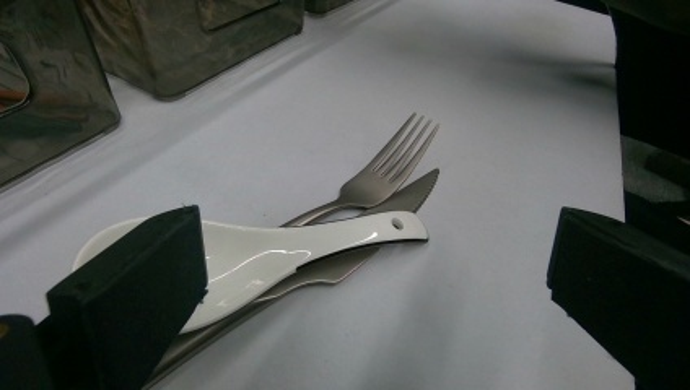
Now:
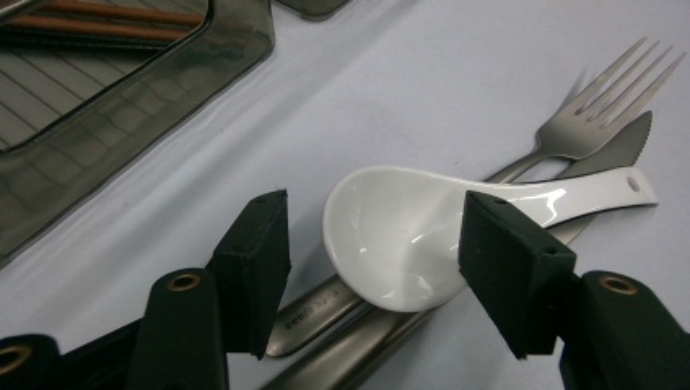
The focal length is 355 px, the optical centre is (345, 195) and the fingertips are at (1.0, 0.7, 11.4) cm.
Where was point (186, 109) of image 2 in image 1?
[11, 175]
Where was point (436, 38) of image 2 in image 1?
[273, 114]
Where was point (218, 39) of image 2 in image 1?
[47, 114]
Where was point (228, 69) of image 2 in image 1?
[65, 140]
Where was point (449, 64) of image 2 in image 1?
[279, 134]
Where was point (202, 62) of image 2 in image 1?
[33, 134]
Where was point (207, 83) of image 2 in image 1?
[40, 152]
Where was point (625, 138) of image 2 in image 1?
[414, 190]
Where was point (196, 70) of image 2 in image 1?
[26, 141]
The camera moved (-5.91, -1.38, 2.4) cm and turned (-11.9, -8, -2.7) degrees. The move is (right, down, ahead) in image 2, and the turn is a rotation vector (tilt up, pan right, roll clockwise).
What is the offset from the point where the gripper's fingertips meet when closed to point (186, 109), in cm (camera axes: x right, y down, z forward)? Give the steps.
Same point in image 1: (11, 175)
Lens distortion: small
With the camera's turn undone = (11, 175) rotated by (11.9, 8, 2.7) degrees = (87, 92)
Disparity in x = 87 - 186 = -99 px
Pixels from centre = 87 - 345 = -258 px
Depth = (focal length * move right - pixels from centre * move ahead) / disparity = (355 * (-5.91) - (-258) * 2.4) / (-99) = (-2098.05 - (-619.2)) / (-99) = -1478.85 / (-99) = 14.9 cm
Right of the camera = (x - centre x) * depth / focal length = (186 - 345) * 14.9 / 355 = -6.7 cm
Down from the camera = (y - centre y) * depth / focal length = (109 - 195) * 14.9 / 355 = -3.6 cm
Offset = (right, down, depth) - fingertips = (-6.7, -3.6, 14.9) - (1.0, 0.7, 11.4) = (-7.7, -4.3, 3.5) cm
Between the fingers? no
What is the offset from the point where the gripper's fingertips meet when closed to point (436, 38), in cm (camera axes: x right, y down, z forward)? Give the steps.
Same point in image 1: (273, 114)
Lens distortion: small
With the camera's turn undone = (273, 114) rotated by (11.9, 8, 2.7) degrees = (326, 31)
Disparity in x = 326 - 436 = -110 px
Pixels from centre = 326 - 345 = -19 px
Depth = (focal length * move right - pixels from centre * move ahead) / disparity = (355 * (-5.91) - (-19) * 2.4) / (-110) = (-2098.05 - (-45.6)) / (-110) = -2052.45 / (-110) = 18.7 cm
Right of the camera = (x - centre x) * depth / focal length = (436 - 345) * 18.7 / 355 = 4.8 cm
Down from the camera = (y - centre y) * depth / focal length = (38 - 195) * 18.7 / 355 = -8.3 cm
Offset = (right, down, depth) - fingertips = (4.8, -8.3, 18.7) - (1.0, 0.7, 11.4) = (3.8, -9.0, 7.3) cm
Between the fingers? no
